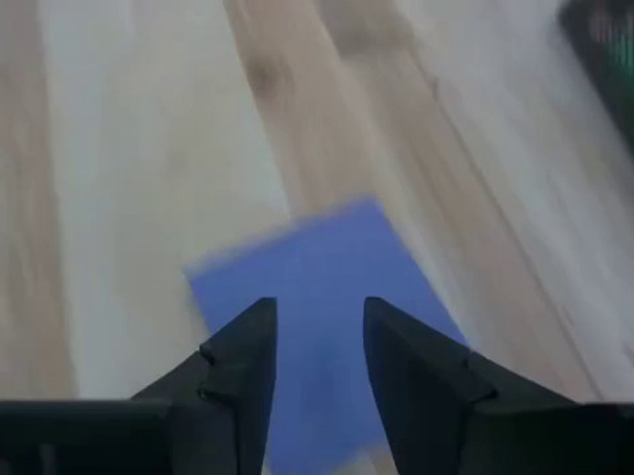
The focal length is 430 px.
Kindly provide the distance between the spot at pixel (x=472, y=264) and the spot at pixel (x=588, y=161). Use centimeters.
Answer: about 6.9cm
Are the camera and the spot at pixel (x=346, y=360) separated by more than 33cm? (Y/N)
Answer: N
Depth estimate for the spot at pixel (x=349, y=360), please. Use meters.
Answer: about 0.143m
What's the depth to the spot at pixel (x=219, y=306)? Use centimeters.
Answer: about 14.7cm
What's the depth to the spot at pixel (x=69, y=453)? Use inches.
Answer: about 1.4in
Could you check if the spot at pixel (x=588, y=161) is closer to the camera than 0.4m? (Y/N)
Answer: Y
